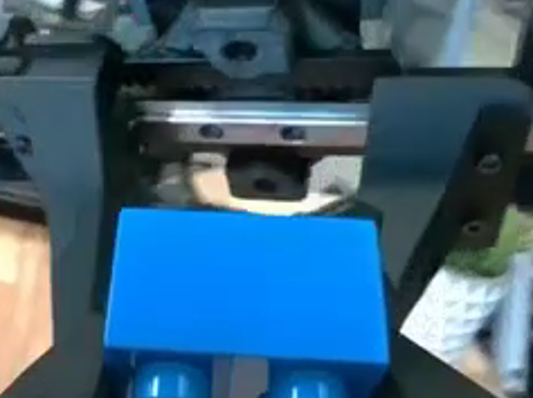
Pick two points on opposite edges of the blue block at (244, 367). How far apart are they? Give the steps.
True size ~ 3.2 cm
Endpoints: (106, 360), (382, 374)
Apparent size = sqrt((382 - 106)**2 + (374 - 360)**2) = 276 px
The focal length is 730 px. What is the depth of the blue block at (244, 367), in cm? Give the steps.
Distance from the camera = focal length * true size / apparent size = 730 * 3.2 / 276 = 8.5 cm
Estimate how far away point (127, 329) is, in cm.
8.7
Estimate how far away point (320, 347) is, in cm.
8.6
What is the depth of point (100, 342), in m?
0.09
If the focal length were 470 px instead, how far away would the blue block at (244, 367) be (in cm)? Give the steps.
Distance from the camera = focal length * true size / apparent size = 470 * 3.2 / 276 = 5.4 cm
